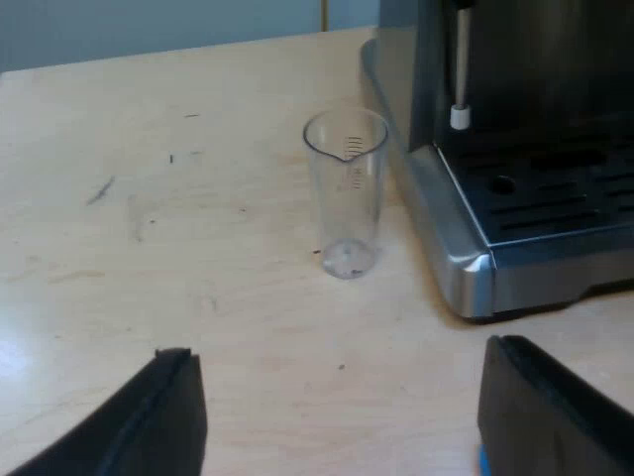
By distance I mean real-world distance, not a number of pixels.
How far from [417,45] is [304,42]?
327 mm

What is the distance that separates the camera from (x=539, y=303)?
386 mm

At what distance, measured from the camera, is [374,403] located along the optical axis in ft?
1.193

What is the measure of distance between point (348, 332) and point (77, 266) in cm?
21.5

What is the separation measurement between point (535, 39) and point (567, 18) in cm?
2.3

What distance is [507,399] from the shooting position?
105mm

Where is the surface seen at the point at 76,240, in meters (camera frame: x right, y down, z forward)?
(-0.196, -0.010, 0.478)

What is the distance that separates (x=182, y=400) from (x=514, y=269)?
298mm

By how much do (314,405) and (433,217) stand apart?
14.4 centimetres

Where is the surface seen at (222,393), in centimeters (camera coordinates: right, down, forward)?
(-6.4, 8.7, 37.4)

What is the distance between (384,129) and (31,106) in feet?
1.426

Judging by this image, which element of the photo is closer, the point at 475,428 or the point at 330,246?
the point at 475,428

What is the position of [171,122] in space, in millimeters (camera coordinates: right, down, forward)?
(-151, -128, 593)

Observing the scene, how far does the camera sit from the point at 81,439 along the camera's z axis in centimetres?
8.3

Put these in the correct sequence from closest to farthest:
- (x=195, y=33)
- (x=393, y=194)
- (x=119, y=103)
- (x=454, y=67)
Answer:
(x=454, y=67)
(x=393, y=194)
(x=119, y=103)
(x=195, y=33)

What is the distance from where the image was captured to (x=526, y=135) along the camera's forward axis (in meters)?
0.449

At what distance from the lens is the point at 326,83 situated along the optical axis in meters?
0.630

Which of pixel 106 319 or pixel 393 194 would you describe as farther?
pixel 393 194

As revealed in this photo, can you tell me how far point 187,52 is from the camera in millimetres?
693

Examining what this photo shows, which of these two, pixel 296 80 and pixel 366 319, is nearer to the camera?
pixel 366 319

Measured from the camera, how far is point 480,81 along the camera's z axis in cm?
41.9

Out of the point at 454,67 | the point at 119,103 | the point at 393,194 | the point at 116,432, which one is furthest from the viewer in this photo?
the point at 119,103

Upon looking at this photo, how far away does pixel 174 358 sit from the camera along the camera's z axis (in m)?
0.108
